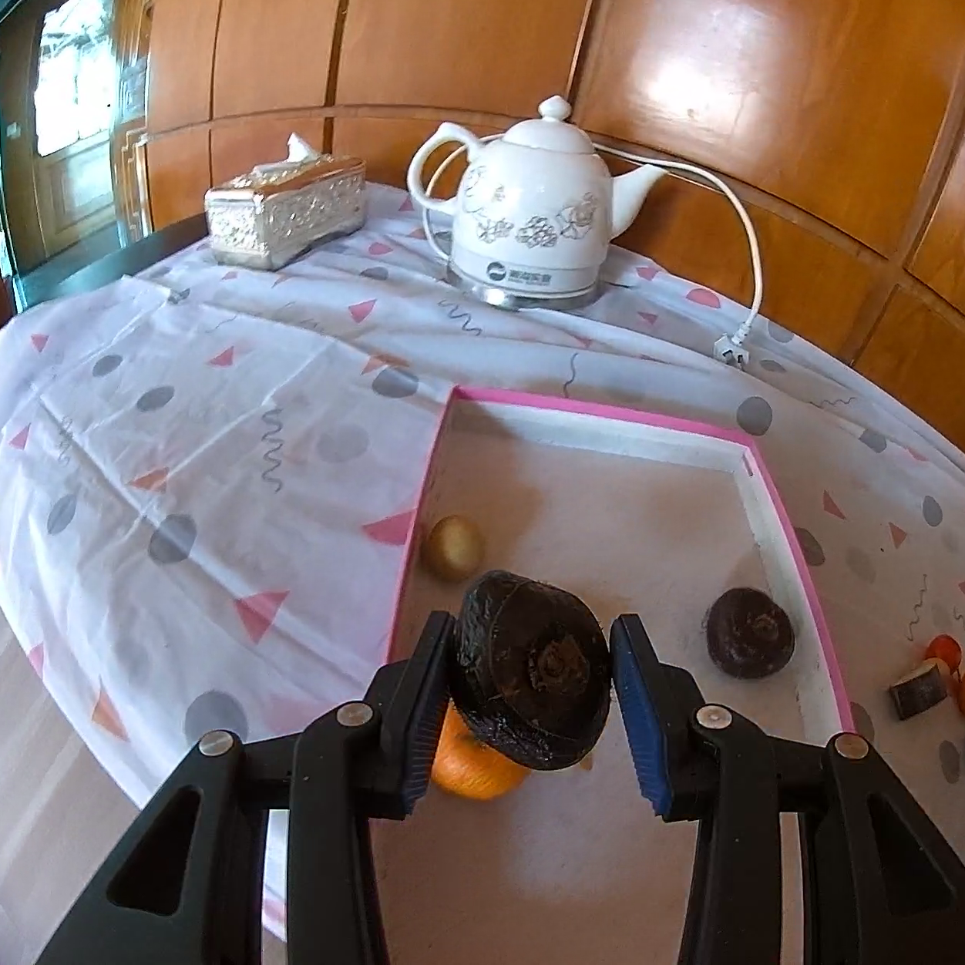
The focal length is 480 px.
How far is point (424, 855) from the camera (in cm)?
12.7
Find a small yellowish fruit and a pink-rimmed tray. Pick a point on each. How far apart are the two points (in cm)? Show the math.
Small yellowish fruit: pixel (452, 547), depth ≈ 19.1 cm
Pink-rimmed tray: pixel (598, 415), depth ≈ 26.6 cm
Gap in the image plane ≈ 9.8 cm
Depth gap = 26.6 − 19.1 = 7.5 cm
Total distance = √(gap in the image plane² + depth gap²) = √(9.8² + 7.5²) = 12.3 cm
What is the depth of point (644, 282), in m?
0.457
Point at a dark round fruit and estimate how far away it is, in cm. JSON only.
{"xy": [536, 680], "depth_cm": 9.5}
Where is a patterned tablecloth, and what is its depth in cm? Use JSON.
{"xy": [189, 465], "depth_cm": 22.0}
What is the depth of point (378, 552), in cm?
21.1
